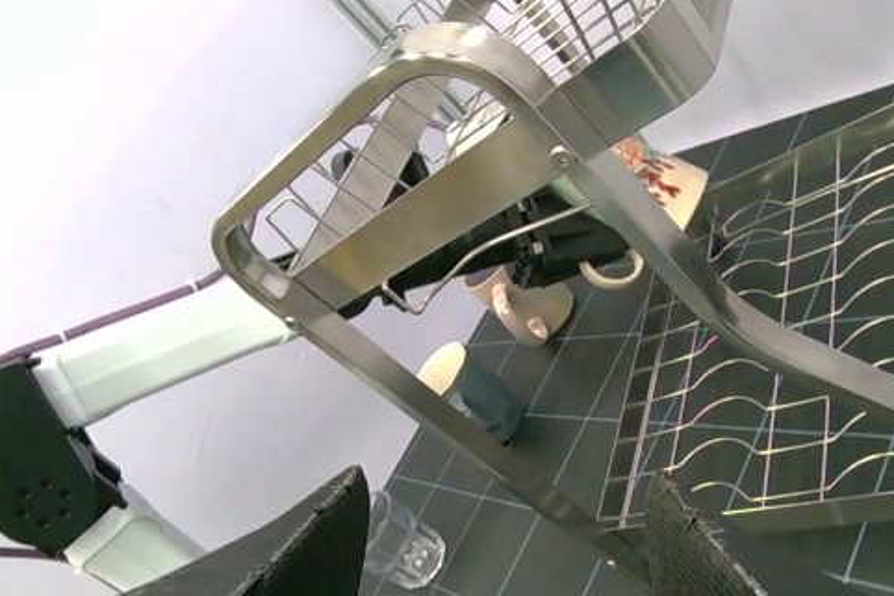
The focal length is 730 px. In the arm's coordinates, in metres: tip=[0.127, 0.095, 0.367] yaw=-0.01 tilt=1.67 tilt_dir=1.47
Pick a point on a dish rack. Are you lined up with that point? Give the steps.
Dish rack: at (629, 39)
Going straight down, the gripper lands: below the picture
Error right in the picture ≈ 0.057 m
Error up in the picture ≈ 0.152 m
Picture right, in the arm's axes = (cos(yaw), sin(yaw)) = (cos(-0.01), sin(-0.01)) = (1.000, -0.010)
Picture up, in the arm's axes = (-sin(yaw), cos(yaw)) = (0.010, 1.000)
Move = error right · picture right + error up · picture up = 0.057 · (1.000, -0.010) + 0.152 · (0.010, 1.000) = (0.059, 0.151) m
Target = tip + move = (0.127, 0.095) + (0.059, 0.151) = (0.186, 0.246) m
Length of the move = √(0.059² + 0.151²) = 0.162 m
Lined up (within 0.02 m)? 0.162 ≥ 0.02, so no
